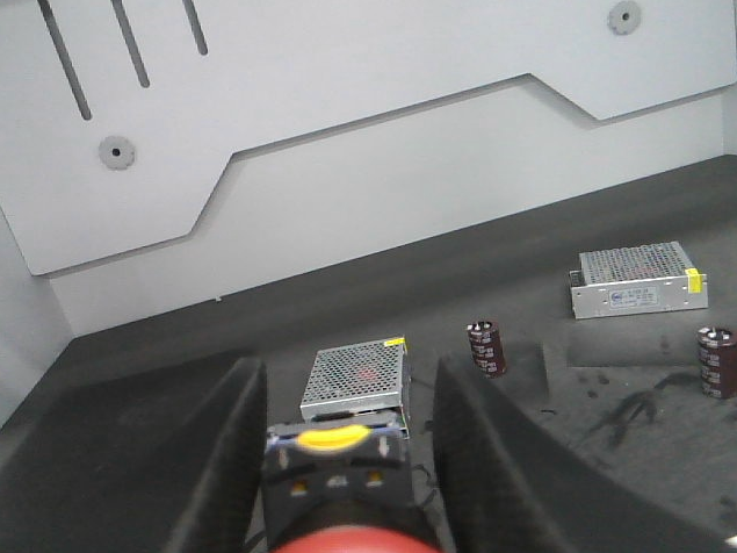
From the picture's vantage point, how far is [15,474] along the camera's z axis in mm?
627

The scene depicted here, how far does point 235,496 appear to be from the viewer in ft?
0.289

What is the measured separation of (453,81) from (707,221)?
1.382 ft

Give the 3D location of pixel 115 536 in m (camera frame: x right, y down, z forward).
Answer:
(-0.027, 0.027, 0.062)

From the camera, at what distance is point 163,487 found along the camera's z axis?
0.073 meters

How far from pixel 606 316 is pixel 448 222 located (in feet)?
1.440

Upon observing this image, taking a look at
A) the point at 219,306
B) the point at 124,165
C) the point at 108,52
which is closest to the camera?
the point at 108,52

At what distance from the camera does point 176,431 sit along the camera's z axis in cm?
8.7

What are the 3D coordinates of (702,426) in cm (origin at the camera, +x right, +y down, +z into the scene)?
(25.5, 11.4, 45.5)

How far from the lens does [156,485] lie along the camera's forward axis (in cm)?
7.3

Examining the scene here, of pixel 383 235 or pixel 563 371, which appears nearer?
pixel 563 371

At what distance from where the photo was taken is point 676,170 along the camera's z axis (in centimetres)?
106.1

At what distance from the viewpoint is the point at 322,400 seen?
1.771 feet

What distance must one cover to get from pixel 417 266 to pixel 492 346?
14.26 inches

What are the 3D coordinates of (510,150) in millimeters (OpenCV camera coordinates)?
(246, -219, 1003)

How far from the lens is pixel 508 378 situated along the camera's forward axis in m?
0.575

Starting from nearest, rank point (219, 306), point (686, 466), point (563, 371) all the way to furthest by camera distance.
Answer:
point (686, 466), point (563, 371), point (219, 306)

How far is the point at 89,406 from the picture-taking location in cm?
73.6

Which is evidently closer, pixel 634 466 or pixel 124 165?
pixel 634 466

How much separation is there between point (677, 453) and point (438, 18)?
0.697 m

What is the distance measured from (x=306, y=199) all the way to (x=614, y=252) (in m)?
0.497

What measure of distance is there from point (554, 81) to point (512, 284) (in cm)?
39.4

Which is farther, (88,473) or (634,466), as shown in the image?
(88,473)
